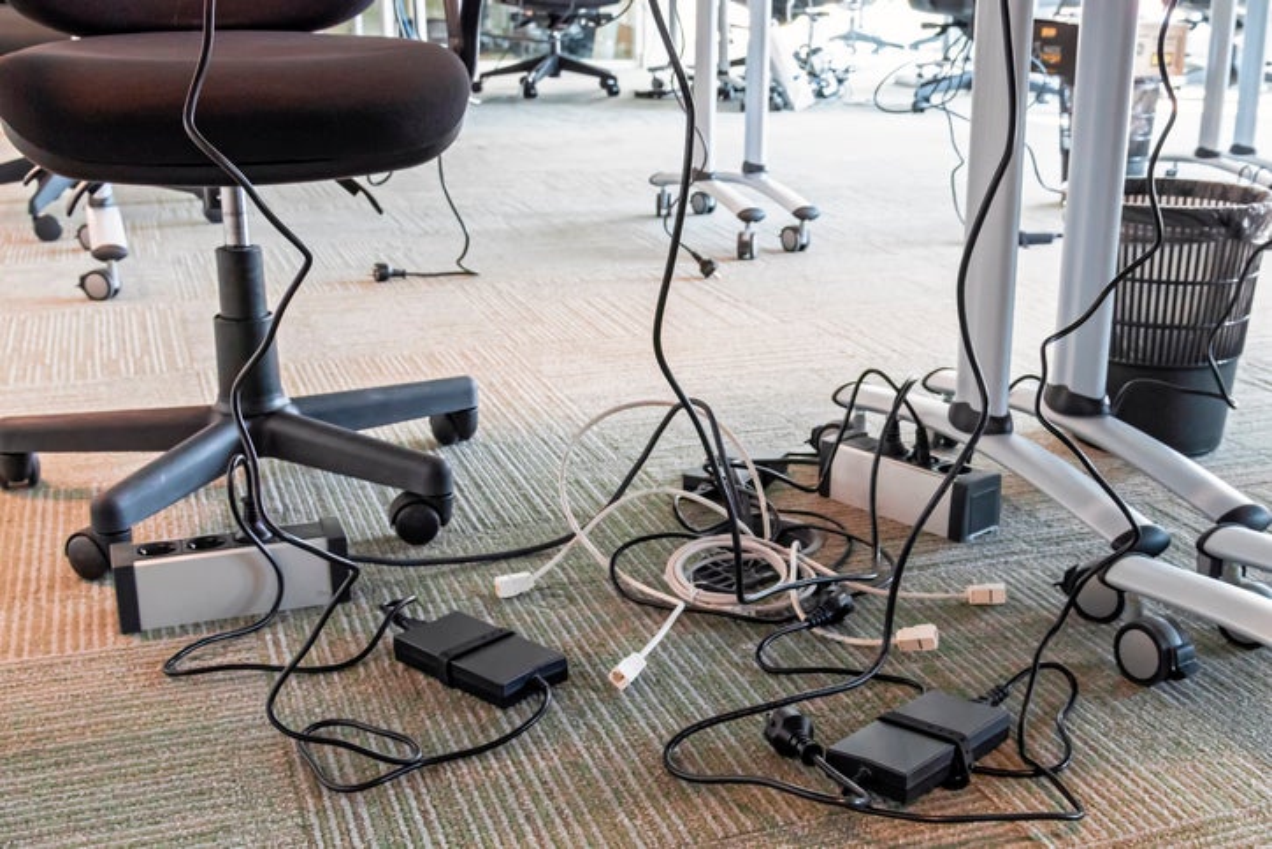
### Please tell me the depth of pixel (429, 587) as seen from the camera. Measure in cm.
233.2

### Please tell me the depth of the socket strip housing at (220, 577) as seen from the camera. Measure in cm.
223.0

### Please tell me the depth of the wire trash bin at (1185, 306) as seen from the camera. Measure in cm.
271.8

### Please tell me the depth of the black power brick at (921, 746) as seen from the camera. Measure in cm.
195.0

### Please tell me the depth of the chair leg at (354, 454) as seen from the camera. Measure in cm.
244.5

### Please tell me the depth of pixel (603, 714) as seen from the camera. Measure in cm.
207.2

